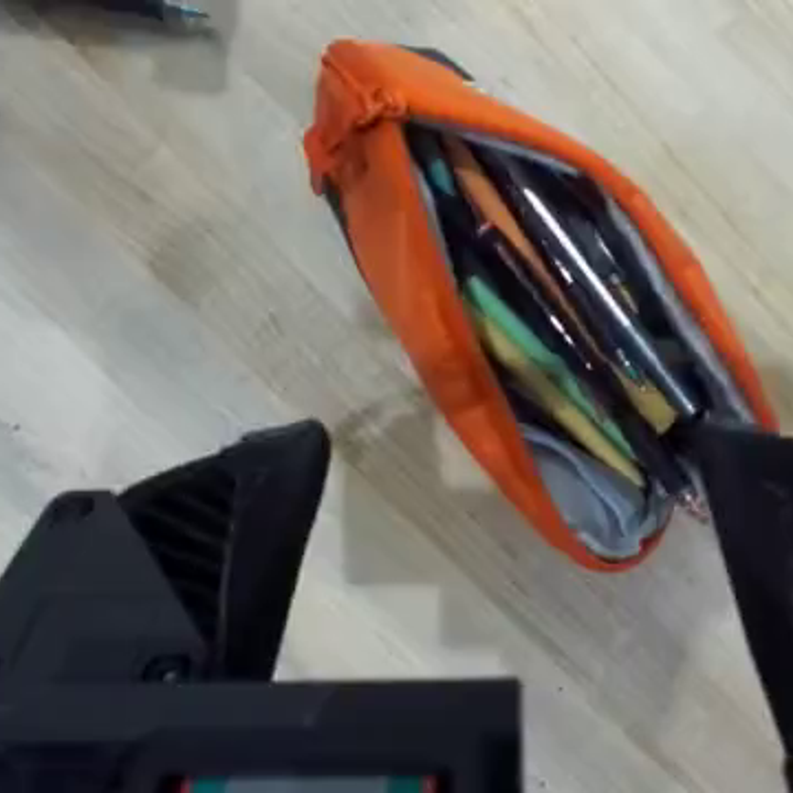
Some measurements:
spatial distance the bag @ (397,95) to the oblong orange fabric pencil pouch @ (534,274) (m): 0.089
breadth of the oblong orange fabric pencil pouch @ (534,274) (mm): 99
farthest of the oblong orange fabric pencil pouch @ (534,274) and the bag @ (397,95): oblong orange fabric pencil pouch
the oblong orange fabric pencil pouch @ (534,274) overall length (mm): 223
